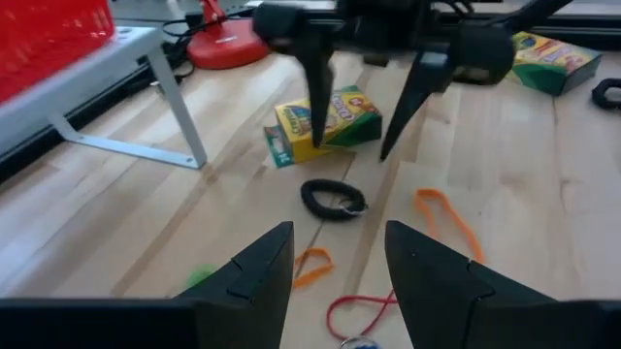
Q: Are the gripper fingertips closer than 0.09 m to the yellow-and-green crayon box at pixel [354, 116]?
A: no
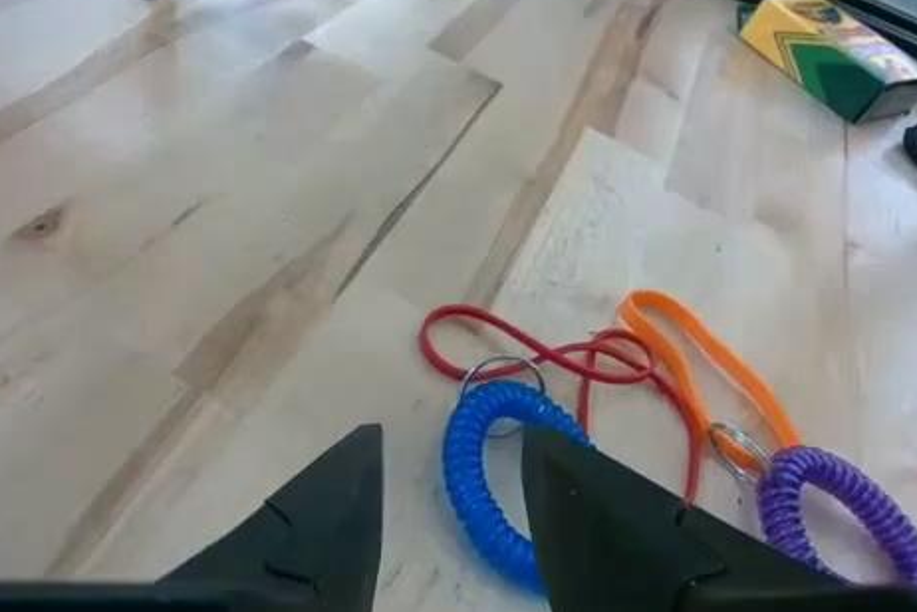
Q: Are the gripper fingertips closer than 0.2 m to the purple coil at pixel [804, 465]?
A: yes
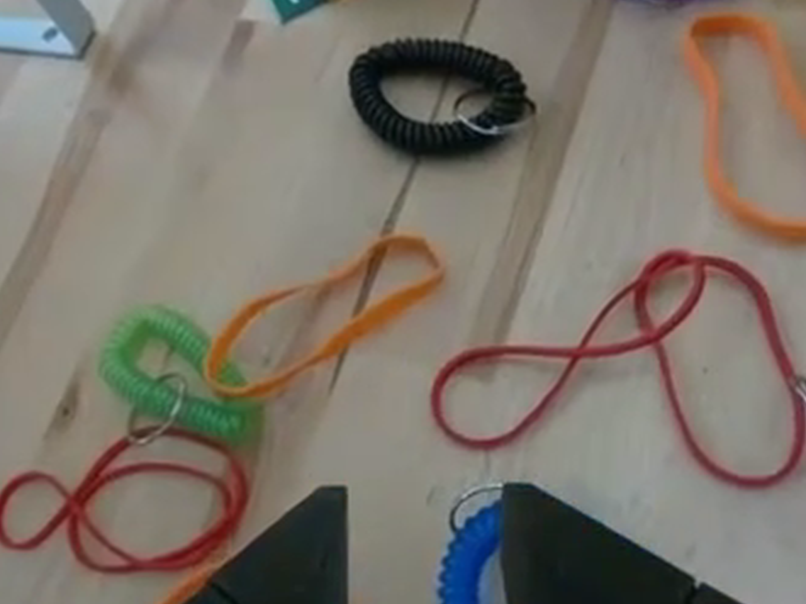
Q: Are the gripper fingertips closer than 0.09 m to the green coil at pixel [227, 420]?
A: no
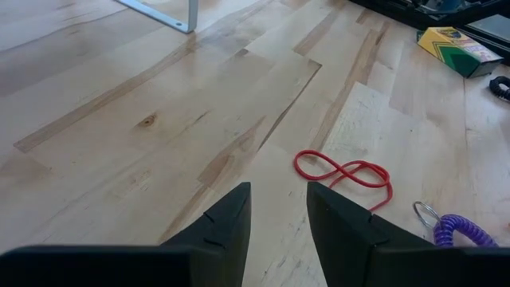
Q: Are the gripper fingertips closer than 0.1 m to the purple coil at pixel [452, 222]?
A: no
